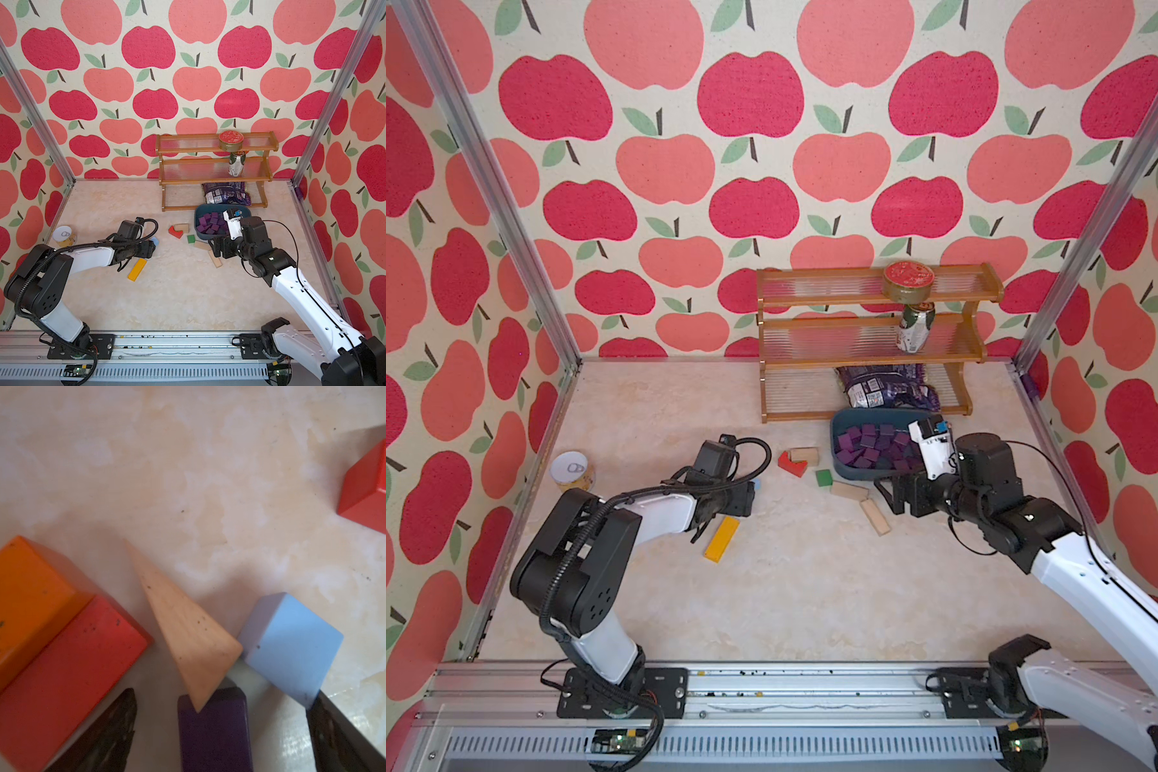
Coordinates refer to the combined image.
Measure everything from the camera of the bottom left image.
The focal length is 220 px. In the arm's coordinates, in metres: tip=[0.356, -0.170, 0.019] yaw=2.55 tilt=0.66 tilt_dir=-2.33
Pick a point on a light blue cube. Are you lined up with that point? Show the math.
Light blue cube: pixel (291, 643)
Where the gripper would land if lowered vertically: (218, 696)
Error right in the image ≈ 0.025 m
Error up in the image ≈ 0.023 m
Image right, in the arm's axes = (cos(yaw), sin(yaw)) = (cos(2.55), sin(2.55)) = (-0.830, 0.558)
Image up, in the arm's axes = (-sin(yaw), cos(yaw)) = (-0.558, -0.830)
Move = error right × image right + error up × image up = 0.025 × (-0.830, 0.558) + 0.023 × (-0.558, -0.830) = (-0.034, -0.005) m
Goal = tip + move = (0.356, -0.170) + (-0.034, -0.005) = (0.322, -0.175) m
Distance to move = √((-0.034)² + (-0.005)²) = 0.034 m
Lined up (within 0.02 m)? 0.034 ≥ 0.02, so no
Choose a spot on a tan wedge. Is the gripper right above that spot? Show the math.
Tan wedge: pixel (187, 633)
Where the gripper would land if lowered vertically: (218, 696)
Error right in the image ≈ -0.015 m
Error up in the image ≈ 0.027 m
Image right, in the arm's axes = (cos(yaw), sin(yaw)) = (cos(2.55), sin(2.55)) = (-0.830, 0.558)
Image up, in the arm's axes = (-sin(yaw), cos(yaw)) = (-0.558, -0.830)
Move = error right × image right + error up × image up = -0.015 × (-0.830, 0.558) + 0.027 × (-0.558, -0.830) = (-0.003, -0.031) m
Goal = tip + move = (0.356, -0.170) + (-0.003, -0.031) = (0.353, -0.201) m
Distance to move = √((-0.003)² + (-0.031)²) = 0.031 m
Lined up (within 0.02 m)? 0.031 ≥ 0.02, so no
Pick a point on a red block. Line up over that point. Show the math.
Red block: pixel (57, 677)
Where the gripper would land if lowered vertically: (218, 696)
Error right in the image ≈ -0.062 m
Error up in the image ≈ 0.012 m
Image right, in the arm's axes = (cos(yaw), sin(yaw)) = (cos(2.55), sin(2.55)) = (-0.830, 0.558)
Image up, in the arm's axes = (-sin(yaw), cos(yaw)) = (-0.558, -0.830)
Move = error right × image right + error up × image up = -0.062 × (-0.830, 0.558) + 0.012 × (-0.558, -0.830) = (0.045, -0.045) m
Goal = tip + move = (0.356, -0.170) + (0.045, -0.045) = (0.401, -0.215) m
Distance to move = √(0.045² + (-0.045)²) = 0.064 m
Lined up already (within 0.02 m)? 0.064 ≥ 0.02, so no
